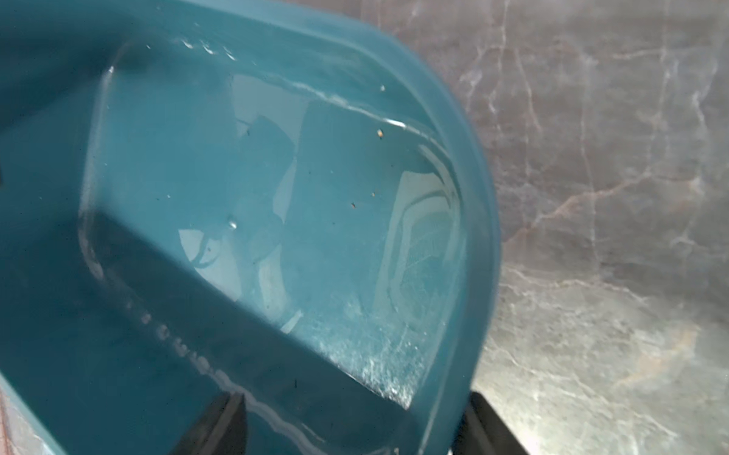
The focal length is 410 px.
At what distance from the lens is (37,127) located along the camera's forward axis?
201mm

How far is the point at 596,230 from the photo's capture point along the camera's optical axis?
13.3 cm

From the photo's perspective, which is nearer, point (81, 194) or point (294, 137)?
point (294, 137)

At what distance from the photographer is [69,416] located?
16.9 cm

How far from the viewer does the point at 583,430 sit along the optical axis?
14.2cm

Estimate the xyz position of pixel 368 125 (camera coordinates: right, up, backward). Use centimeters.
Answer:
(0.1, 3.8, -15.6)

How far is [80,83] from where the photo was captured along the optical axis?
210 millimetres

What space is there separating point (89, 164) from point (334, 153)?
162 mm

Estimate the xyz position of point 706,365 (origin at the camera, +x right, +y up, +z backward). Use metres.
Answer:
(0.097, -0.036, -0.127)

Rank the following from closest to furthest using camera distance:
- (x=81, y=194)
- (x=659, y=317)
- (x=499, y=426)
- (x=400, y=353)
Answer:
1. (x=499, y=426)
2. (x=659, y=317)
3. (x=400, y=353)
4. (x=81, y=194)

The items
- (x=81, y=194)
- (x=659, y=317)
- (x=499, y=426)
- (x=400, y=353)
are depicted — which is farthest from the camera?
(x=81, y=194)

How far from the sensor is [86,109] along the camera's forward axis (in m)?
0.218

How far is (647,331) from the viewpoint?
0.132 m

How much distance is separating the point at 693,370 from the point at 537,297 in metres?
0.044

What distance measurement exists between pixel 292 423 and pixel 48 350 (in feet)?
0.401

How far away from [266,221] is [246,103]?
0.051 metres

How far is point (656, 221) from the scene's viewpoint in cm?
12.7

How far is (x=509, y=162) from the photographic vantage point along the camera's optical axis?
0.141 meters

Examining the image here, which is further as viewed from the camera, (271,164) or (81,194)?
(81,194)

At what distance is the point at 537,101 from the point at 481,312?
0.080 metres

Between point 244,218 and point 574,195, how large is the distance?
13.4cm

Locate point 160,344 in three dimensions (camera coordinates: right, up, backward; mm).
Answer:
(-104, -54, -208)

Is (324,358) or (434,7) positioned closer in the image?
(434,7)
